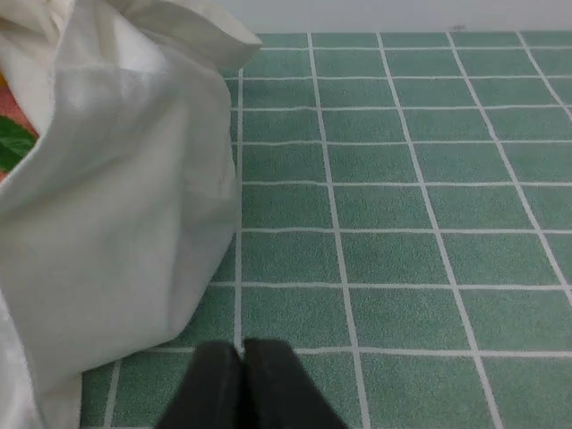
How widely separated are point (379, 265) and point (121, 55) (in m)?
0.17

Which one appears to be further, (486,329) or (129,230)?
(486,329)

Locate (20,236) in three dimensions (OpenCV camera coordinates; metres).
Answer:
(-0.081, 0.007, 0.241)

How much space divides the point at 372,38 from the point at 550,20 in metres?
0.12

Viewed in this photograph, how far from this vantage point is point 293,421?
0.299 feet

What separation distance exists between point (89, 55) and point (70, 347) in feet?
0.35

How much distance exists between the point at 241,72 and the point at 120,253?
287 mm

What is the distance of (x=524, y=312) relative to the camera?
14.63 inches

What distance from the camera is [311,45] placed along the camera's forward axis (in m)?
0.57

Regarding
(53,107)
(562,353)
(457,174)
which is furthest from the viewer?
(457,174)

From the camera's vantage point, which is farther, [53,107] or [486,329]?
[486,329]

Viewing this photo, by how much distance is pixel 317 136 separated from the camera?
1.580 feet

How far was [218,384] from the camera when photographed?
0.326 ft

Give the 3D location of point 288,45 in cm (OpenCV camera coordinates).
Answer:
(0.2, -12.0, 57.5)

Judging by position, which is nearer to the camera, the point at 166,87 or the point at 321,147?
the point at 166,87

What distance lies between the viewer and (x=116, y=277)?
0.910ft

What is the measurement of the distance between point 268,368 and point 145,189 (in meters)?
0.18

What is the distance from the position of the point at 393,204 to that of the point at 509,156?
8.3 cm

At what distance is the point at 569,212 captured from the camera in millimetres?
428

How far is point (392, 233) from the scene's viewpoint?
0.41m

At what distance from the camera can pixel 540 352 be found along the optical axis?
0.35 m

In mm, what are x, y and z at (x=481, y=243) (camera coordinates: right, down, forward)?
(95, 14, 407)

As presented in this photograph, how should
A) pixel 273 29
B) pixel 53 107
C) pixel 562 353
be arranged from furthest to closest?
pixel 273 29 > pixel 562 353 > pixel 53 107
